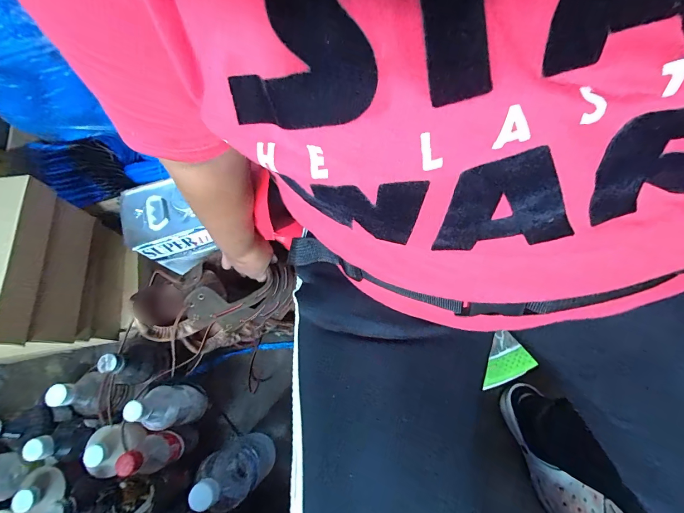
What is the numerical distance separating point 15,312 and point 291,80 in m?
0.473

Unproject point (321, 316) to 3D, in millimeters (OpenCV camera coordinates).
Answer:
(-17, 51, 283)

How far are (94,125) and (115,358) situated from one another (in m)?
0.407

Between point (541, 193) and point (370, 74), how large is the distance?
0.076m

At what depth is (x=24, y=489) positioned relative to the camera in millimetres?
494

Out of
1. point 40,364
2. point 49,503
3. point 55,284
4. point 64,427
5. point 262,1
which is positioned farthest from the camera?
point 40,364

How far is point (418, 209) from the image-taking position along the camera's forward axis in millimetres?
135

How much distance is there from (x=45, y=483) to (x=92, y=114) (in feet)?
1.947

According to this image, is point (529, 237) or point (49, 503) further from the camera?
point (49, 503)

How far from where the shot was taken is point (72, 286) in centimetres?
47.3

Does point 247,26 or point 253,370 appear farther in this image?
point 253,370

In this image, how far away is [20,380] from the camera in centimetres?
69.0

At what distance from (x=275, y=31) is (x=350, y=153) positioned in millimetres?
44

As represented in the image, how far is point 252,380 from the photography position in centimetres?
66.5

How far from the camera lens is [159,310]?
0.497m

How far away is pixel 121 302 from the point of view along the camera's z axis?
0.610 m

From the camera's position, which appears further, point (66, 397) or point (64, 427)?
point (64, 427)

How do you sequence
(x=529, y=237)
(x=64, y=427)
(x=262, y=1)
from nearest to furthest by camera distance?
(x=262, y=1) → (x=529, y=237) → (x=64, y=427)

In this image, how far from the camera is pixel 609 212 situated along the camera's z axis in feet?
0.458

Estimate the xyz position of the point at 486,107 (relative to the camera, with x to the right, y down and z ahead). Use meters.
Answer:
(0.044, -0.046, 0.102)

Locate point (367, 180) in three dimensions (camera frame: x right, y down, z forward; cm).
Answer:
(1.0, -2.9, 12.6)

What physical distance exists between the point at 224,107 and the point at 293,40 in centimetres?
4.5

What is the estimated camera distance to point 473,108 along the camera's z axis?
103 millimetres
